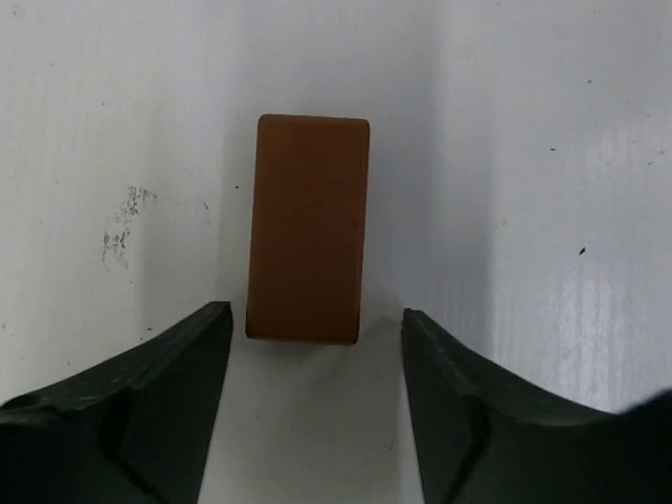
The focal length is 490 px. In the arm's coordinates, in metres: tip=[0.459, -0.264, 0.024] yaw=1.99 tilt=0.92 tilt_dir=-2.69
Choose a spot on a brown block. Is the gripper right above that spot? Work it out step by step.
Brown block: pixel (310, 191)
Going straight down, the gripper lands at: (313, 319)
Gap right in the picture ≈ 0.001 m
Gap up in the picture ≈ 0.035 m
Picture right, in the arm's axes = (cos(yaw), sin(yaw)) = (cos(1.99), sin(1.99)) = (-0.407, 0.913)
Picture up, in the arm's axes = (-sin(yaw), cos(yaw)) = (-0.913, -0.407)
Move = gap right × picture right + gap up × picture up = 0.001 × (-0.407, 0.913) + 0.035 × (-0.913, -0.407) = (-0.032, -0.013) m
Goal = tip + move = (0.459, -0.264) + (-0.032, -0.013) = (0.427, -0.277) m
Length of the move = √((-0.032)² + (-0.013)²) = 0.035 m
Lined up (within 0.02 m)? 0.035 ≥ 0.02, so no
